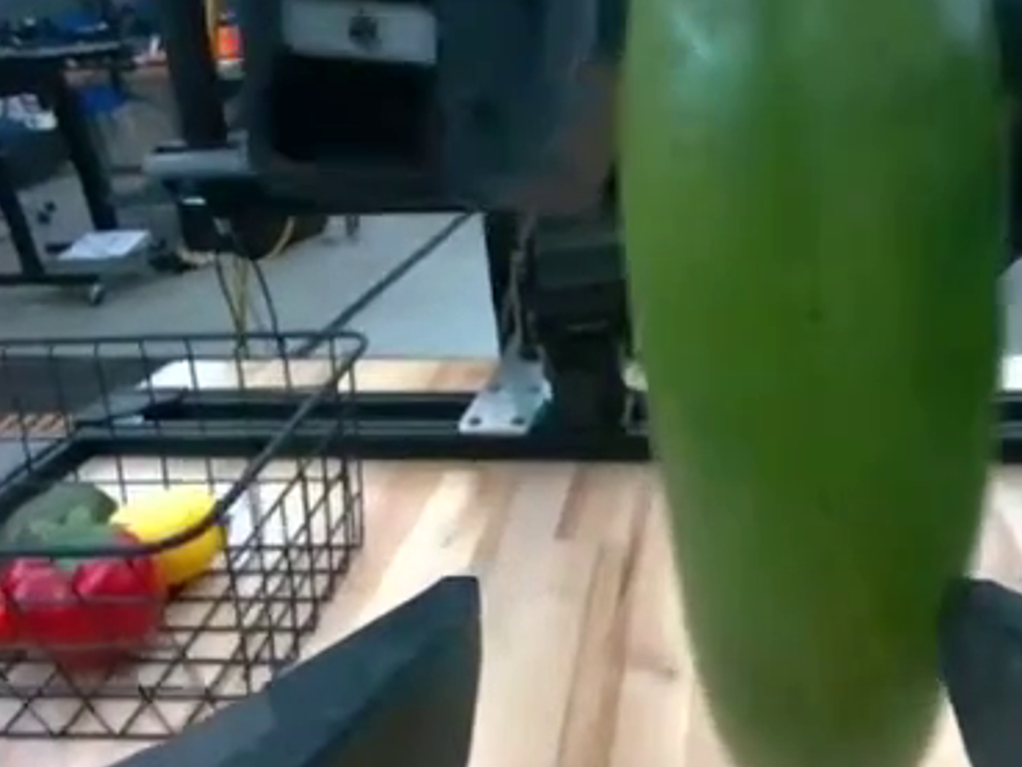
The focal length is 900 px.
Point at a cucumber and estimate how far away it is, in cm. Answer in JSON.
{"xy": [812, 117], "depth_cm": 8.9}
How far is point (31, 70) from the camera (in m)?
3.49
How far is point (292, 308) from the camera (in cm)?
336.5
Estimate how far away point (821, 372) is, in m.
0.10
